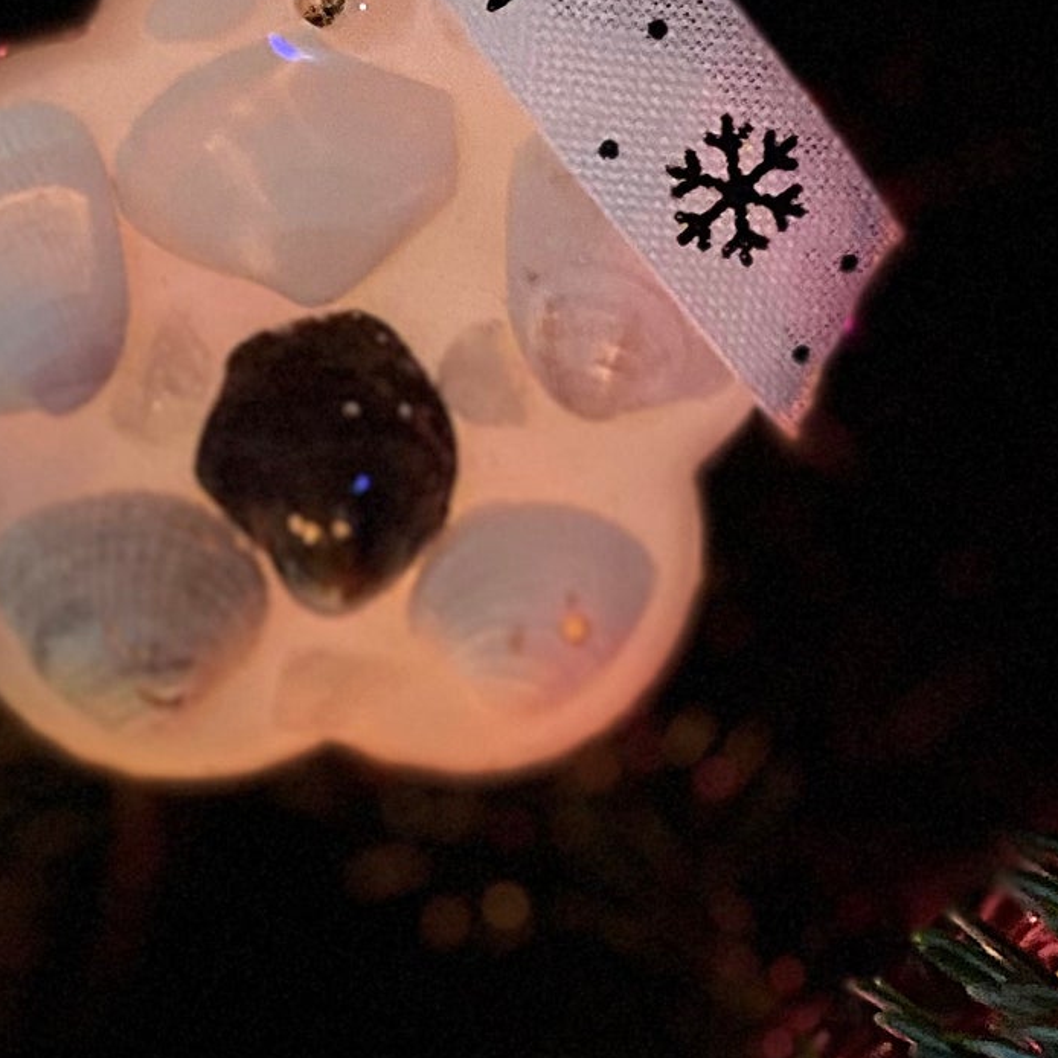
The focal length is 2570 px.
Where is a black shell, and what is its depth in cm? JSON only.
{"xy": [331, 455], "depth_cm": 20.1}
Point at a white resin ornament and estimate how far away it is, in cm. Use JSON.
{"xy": [284, 377], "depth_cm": 20.4}
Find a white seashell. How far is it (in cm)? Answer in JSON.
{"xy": [288, 168], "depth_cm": 19.5}
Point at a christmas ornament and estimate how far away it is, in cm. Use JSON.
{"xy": [238, 183], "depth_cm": 19.6}
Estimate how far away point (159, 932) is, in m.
0.237
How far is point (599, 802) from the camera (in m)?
0.236
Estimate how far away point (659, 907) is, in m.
0.236
